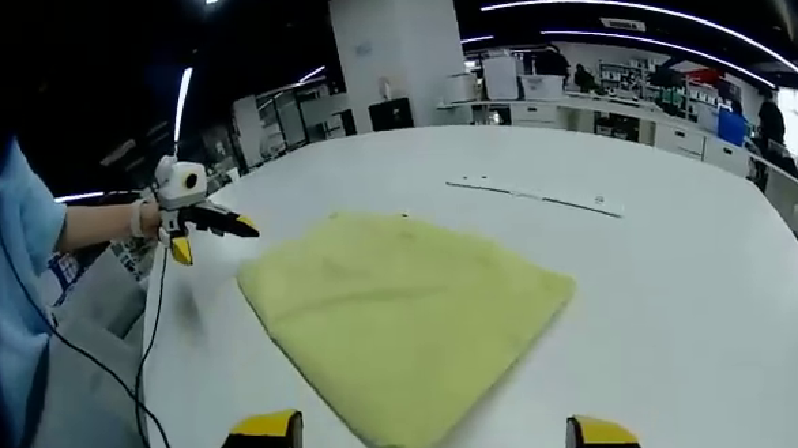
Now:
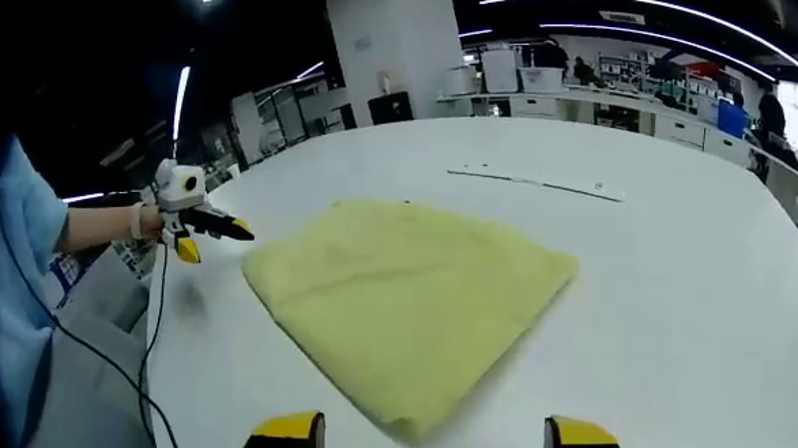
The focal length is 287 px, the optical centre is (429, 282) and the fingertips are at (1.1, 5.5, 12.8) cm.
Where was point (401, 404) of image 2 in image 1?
[395, 429]
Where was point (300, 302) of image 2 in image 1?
[296, 319]
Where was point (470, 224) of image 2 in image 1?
[468, 240]
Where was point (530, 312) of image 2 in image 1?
[525, 337]
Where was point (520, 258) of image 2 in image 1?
[518, 278]
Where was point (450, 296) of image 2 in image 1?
[446, 317]
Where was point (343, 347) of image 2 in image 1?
[338, 368]
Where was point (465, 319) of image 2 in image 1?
[460, 342]
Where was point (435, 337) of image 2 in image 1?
[429, 360]
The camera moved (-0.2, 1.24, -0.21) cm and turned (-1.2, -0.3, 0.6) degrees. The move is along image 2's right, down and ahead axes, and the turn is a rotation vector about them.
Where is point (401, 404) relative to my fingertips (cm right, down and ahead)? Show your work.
Same point in image 1: (395, 429)
Lens distortion: too large to triangulate
Depth by eye: about 16.2 cm
Right of the camera: about -1.7 cm
Down from the camera: about 7.4 cm
From the fingertips = (right, down, depth) - fingertips = (-1.7, 7.4, 16.2) - (1.1, 5.5, 12.8) = (-2.8, 1.9, 3.4) cm
Between the fingers? no
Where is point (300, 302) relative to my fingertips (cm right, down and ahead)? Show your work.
Same point in image 1: (296, 319)
Lens distortion: too large to triangulate
Depth by eye: about 26.1 cm
Right of the camera: about -12.6 cm
Down from the camera: about 2.0 cm
From the fingertips = (right, down, depth) - fingertips = (-12.6, 2.0, 26.1) - (1.1, 5.5, 12.8) = (-13.7, -3.5, 13.3) cm
Between the fingers? no
